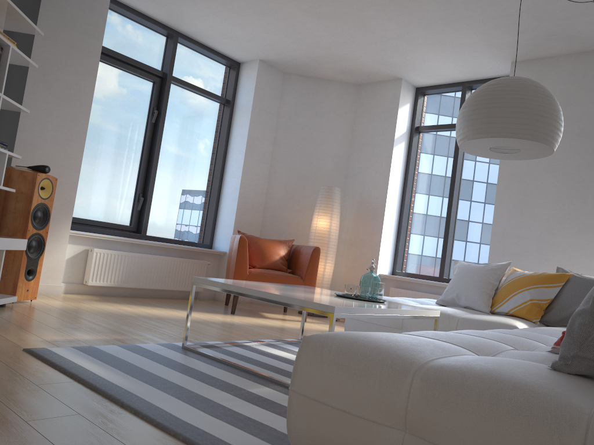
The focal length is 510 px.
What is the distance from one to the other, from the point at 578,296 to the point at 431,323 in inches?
42.0

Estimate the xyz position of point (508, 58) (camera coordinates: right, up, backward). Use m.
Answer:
(2.19, 1.70, -5.34)

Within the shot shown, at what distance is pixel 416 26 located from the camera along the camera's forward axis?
4.93 m

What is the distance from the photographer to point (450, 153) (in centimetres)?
623

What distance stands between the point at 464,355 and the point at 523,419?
415 mm

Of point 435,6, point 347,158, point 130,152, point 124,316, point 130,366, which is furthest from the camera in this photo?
point 347,158

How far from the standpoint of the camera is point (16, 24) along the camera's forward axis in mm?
3723

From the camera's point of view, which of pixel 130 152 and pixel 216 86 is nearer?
pixel 130 152

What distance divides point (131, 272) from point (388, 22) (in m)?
3.55

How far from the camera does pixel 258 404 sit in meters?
2.16

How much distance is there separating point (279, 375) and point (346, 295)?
671 millimetres

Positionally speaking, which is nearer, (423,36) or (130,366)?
(130,366)

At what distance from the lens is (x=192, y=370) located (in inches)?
101

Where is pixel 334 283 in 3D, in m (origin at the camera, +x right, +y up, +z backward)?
(0.48, -0.77, -6.50)

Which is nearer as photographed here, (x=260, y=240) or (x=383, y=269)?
(x=260, y=240)

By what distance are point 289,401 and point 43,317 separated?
8.33 ft

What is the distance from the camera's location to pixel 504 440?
1173mm

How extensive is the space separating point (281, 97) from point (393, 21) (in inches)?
82.5

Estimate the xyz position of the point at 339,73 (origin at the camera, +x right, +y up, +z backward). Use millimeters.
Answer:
(526, 1862, -6438)

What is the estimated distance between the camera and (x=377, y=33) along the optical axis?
5.19m

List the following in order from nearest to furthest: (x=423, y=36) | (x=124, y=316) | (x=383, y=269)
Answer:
(x=124, y=316), (x=423, y=36), (x=383, y=269)

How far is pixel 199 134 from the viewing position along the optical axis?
630cm

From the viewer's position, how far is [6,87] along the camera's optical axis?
13.4 feet
